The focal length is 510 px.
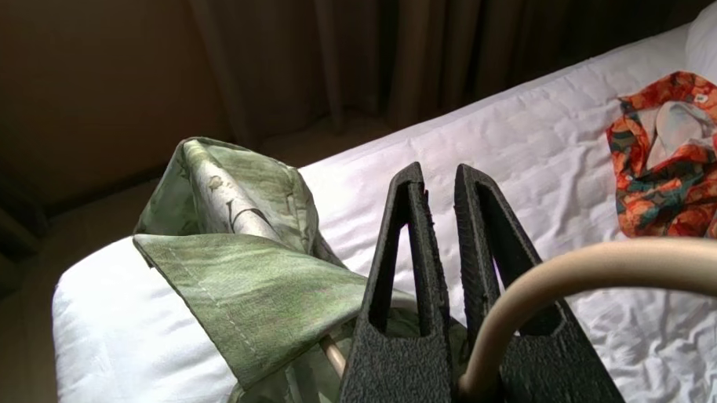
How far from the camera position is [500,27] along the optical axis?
67.51 inches

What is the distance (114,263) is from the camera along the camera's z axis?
33.71 inches

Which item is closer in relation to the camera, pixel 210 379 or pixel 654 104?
pixel 210 379

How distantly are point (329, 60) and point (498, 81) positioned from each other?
2.101ft

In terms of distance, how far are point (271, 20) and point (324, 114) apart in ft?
1.508

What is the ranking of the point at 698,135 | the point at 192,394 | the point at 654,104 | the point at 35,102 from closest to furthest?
1. the point at 192,394
2. the point at 698,135
3. the point at 654,104
4. the point at 35,102

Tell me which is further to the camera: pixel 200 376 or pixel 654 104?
pixel 654 104

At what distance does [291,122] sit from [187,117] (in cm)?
42.0

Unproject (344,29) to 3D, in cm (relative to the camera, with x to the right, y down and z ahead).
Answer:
(-4.9, -63.1, 184.8)

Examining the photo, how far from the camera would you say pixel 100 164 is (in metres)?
1.723

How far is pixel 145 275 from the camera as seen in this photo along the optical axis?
0.830m

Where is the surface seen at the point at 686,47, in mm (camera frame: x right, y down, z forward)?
(753, -356, 1082)

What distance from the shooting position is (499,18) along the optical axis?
5.554 ft

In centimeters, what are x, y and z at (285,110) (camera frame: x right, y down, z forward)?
(-28.8, -36.5, 204.3)

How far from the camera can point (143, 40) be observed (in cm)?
154.6

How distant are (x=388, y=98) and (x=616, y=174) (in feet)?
4.060

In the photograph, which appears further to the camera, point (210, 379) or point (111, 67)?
point (111, 67)

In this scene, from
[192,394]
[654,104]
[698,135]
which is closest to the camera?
[192,394]

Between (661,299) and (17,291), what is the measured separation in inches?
64.62

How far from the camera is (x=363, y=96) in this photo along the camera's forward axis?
2.049 m

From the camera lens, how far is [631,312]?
75.7 centimetres

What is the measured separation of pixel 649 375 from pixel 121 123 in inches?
64.04

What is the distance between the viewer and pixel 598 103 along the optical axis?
102.2 centimetres
